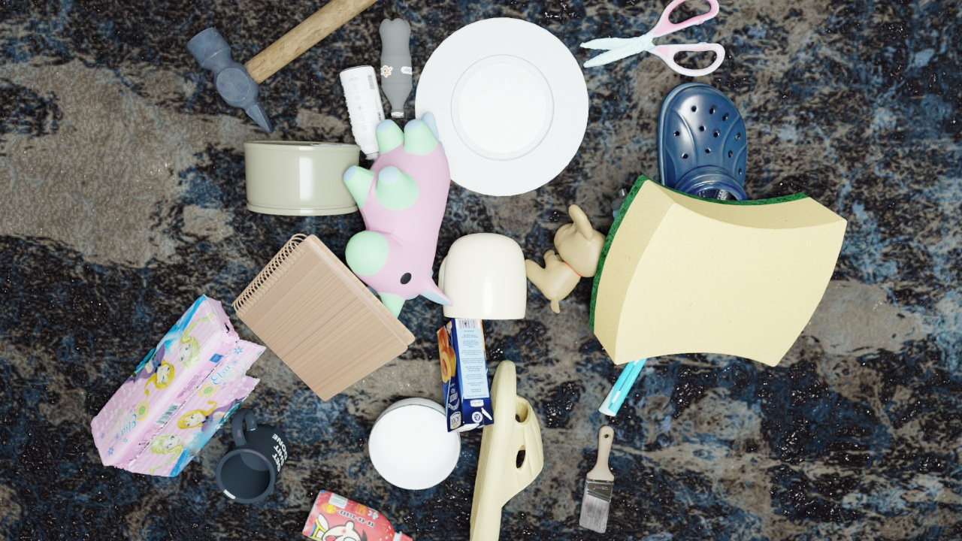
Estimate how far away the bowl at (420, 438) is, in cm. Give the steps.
Opposite edges: (368, 444), (461, 444)
Real size ≈ 11.8 cm
Size in the image = 461 - 368 = 93 px
Focal length ≈ 690 px
Depth = focal length * real size / size in the image = 690 * 11.8 / 93 = 87.5 cm
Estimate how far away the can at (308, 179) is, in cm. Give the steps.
Opposite edges: (244, 162), (359, 162)
Real size ≈ 12.9 cm
Size in the image = 359 - 244 = 115 px
Depth = focal length * real size / size in the image = 690 * 12.9 / 115 = 77.4 cm
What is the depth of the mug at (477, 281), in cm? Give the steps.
Opposite edges: (438, 276), (526, 276)
Real size ≈ 10.5 cm
Size in the image = 526 - 438 = 88 px
Depth = focal length * real size / size in the image = 690 * 10.5 / 88 = 82.3 cm
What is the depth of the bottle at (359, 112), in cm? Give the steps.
Opposite edges: (354, 67), (375, 159)
Real size ≈ 11.1 cm
Size in the image = sqrt((375 - 354)^2 + (159 - 67)^2) = 94 px
Depth = focal length * real size / size in the image = 690 * 11.1 / 94 = 81.5 cm
